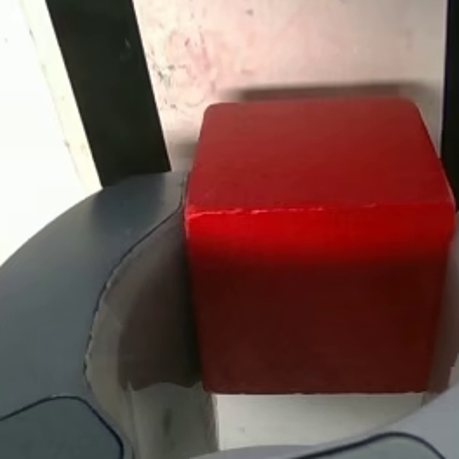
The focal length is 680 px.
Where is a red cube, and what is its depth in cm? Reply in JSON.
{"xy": [320, 207], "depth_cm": 9.8}
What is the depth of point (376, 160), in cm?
10.8
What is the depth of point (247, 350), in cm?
11.1
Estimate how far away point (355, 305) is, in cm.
10.4
